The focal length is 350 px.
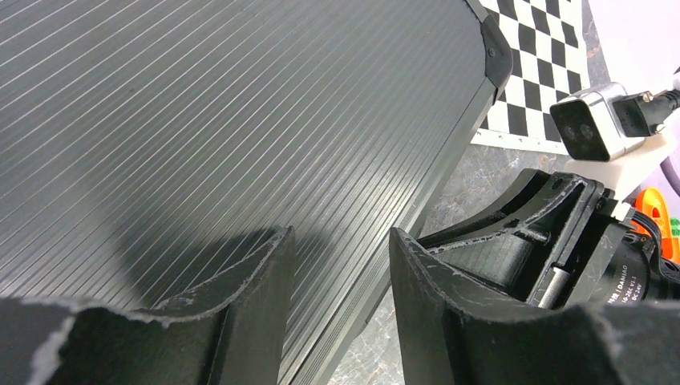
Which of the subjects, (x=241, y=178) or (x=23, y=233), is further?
(x=241, y=178)

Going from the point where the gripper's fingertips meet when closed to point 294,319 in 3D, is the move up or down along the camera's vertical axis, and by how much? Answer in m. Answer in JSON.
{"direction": "down", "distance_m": 0.036}

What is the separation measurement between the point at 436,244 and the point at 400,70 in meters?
0.104

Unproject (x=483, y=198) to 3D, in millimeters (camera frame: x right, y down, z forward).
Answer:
(146, 5, 366)

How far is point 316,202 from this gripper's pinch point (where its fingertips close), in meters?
0.021

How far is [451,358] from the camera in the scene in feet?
0.208

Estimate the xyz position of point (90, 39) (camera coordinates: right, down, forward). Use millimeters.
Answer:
(-91, -55, 123)

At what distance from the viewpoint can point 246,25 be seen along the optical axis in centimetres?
15.3

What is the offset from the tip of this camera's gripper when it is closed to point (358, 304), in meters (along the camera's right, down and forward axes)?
(0.008, 0.034, 0.015)

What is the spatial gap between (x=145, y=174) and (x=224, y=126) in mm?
36

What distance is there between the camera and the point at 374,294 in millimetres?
171

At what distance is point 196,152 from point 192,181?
12 millimetres

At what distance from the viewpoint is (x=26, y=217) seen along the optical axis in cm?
10.8

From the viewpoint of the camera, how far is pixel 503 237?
0.196 meters

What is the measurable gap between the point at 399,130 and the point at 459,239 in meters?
0.074

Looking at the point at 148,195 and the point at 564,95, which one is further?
the point at 564,95

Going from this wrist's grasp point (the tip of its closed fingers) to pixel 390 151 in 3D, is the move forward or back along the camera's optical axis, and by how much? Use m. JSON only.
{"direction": "forward", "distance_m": 0.036}

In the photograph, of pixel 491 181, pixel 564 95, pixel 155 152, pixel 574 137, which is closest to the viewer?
pixel 155 152

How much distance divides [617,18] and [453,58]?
53.6cm

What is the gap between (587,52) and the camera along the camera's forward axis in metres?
0.524

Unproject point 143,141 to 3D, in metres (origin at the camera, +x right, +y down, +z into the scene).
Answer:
(-0.075, -0.019, 0.127)

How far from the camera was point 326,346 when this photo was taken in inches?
6.03

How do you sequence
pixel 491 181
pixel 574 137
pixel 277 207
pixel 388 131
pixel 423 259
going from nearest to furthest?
pixel 423 259
pixel 277 207
pixel 388 131
pixel 574 137
pixel 491 181

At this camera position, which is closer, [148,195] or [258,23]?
[148,195]

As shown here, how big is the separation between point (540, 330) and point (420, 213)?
15.2cm

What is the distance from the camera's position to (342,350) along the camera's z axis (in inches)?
6.35

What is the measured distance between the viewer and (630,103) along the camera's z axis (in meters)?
0.186
